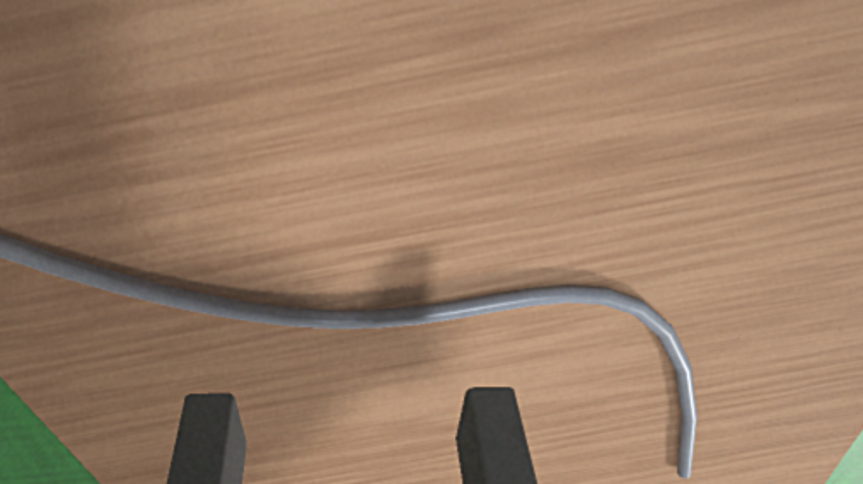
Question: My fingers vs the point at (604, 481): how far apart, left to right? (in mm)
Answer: Roughly 108 millimetres right.

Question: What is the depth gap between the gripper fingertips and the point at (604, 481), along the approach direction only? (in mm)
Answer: Close to 53 millimetres.

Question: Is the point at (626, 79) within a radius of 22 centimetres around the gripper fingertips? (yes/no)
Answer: yes

